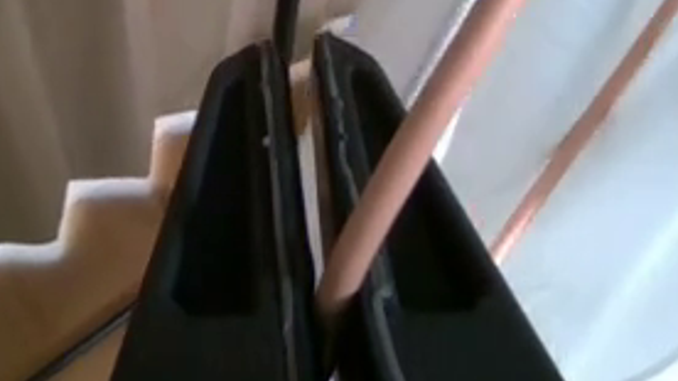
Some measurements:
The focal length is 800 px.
How far do you reckon the spot at pixel (131, 180) is from the spot at pixel (60, 119) in metres? Leave out the unit.

0.252

Estimate the camera's range to the spot at pixel (234, 15). I need it in metres. Leave out the unit.

1.098

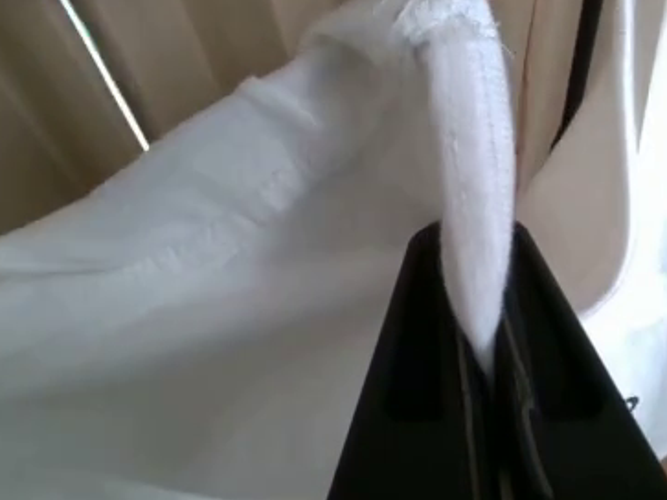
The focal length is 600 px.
How far do you reckon the spot at pixel (149, 68) is from the spot at pixel (113, 37) in metres? Leave out the unit.

0.050

Estimate the camera's range to the spot at pixel (56, 17). I need it in metres. Leave out the unit.

0.614

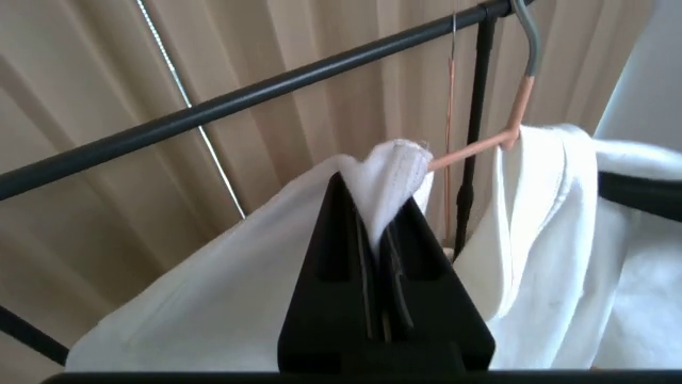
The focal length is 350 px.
How far do you reckon the spot at pixel (581, 84) is from the spot at pixel (160, 261) in metres? Leave out the unit.

1.212

Estimate the camera's range to the spot at pixel (76, 301). I need it in metres. Leave out the unit.

0.714

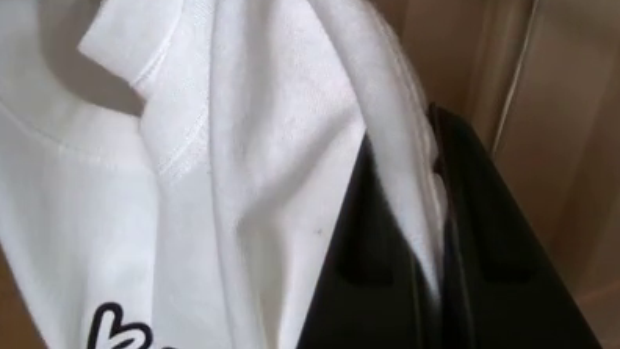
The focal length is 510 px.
How far do you reckon the spot at pixel (569, 248) is from the spot at pixel (528, 158) in metres? Leave out the unit.

0.161

Estimate the camera's range to the spot at pixel (16, 312). I need it in metres. Leave out the unit.

1.475

